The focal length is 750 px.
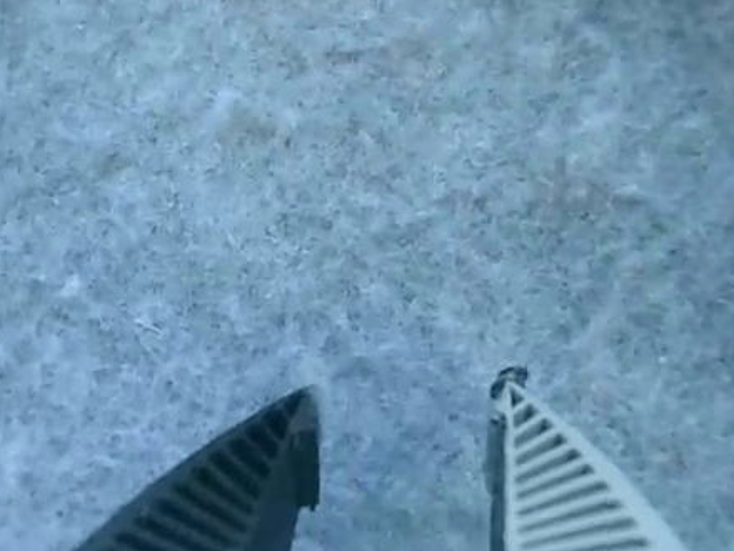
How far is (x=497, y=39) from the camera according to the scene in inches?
6.02

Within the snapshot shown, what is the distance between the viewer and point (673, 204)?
0.466 feet

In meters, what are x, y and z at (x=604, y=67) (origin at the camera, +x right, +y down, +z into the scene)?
(0.046, -0.040, 0.149)

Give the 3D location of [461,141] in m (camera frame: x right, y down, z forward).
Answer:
(0.019, -0.027, 0.150)

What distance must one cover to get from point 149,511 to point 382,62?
0.10 m

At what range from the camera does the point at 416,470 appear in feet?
0.46

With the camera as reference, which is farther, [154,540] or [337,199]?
[337,199]

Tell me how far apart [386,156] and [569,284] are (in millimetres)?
44

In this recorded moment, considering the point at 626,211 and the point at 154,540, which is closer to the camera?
the point at 154,540

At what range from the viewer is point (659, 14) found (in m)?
0.15

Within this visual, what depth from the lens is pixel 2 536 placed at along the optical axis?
146 millimetres

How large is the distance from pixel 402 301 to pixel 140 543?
71 millimetres

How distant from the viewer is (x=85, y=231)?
0.514 ft

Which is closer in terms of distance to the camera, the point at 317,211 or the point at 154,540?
the point at 154,540

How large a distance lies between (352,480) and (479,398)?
0.092 feet

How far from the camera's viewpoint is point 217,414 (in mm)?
146

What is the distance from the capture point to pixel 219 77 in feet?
0.53

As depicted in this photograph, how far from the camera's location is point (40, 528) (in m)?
0.14

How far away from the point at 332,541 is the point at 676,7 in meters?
0.12

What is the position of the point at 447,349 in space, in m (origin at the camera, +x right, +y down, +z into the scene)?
(0.015, 0.014, 0.143)
